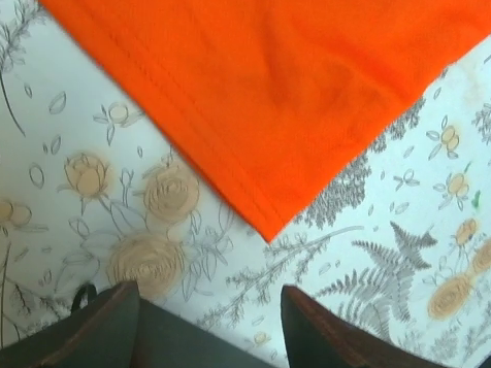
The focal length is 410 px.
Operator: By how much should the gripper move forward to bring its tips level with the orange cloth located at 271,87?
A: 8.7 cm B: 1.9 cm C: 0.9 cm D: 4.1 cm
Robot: A: 8.7 cm
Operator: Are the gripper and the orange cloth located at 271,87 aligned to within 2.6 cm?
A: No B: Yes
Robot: A: No
